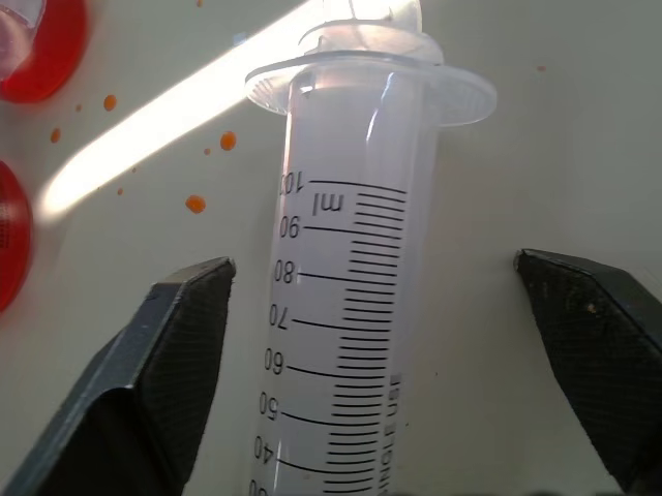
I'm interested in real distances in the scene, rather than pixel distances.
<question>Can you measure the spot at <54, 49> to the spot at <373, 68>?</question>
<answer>156 mm</answer>
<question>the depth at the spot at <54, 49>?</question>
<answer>168 mm</answer>
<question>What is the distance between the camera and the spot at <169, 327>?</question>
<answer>66 mm</answer>
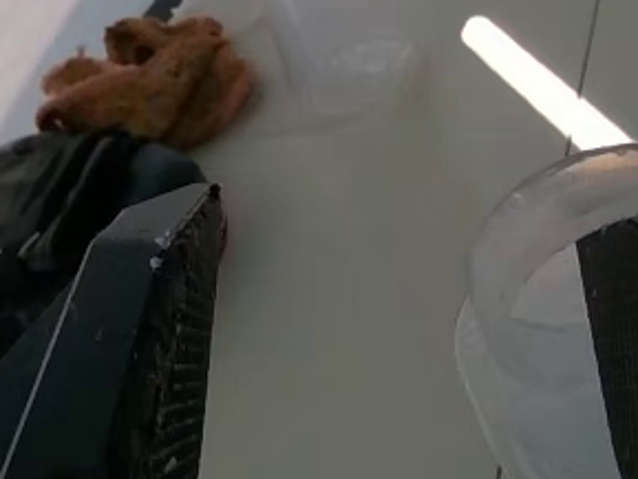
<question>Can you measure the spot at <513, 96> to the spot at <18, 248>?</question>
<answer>278 mm</answer>
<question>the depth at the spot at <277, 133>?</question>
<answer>561 mm</answer>
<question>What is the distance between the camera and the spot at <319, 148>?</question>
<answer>528 mm</answer>
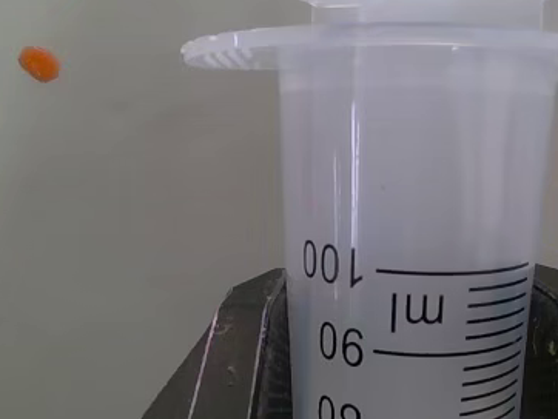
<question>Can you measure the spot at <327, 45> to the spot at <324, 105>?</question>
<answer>7 mm</answer>
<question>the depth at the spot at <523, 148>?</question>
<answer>71 mm</answer>
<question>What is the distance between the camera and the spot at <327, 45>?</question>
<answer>71 mm</answer>
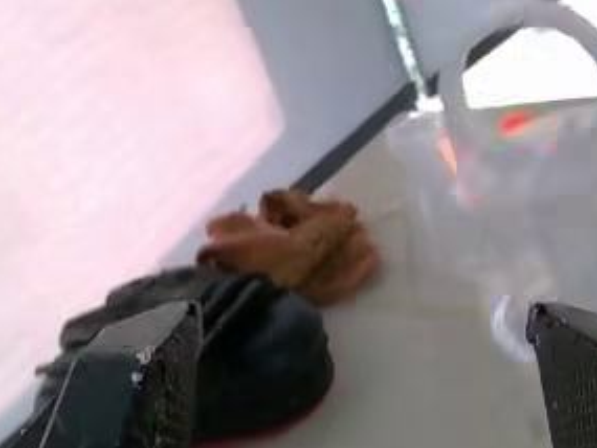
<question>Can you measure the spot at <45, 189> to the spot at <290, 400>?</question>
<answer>429 mm</answer>
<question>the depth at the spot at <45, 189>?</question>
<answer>858 mm</answer>
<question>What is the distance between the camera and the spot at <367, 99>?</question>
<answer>1217 mm</answer>
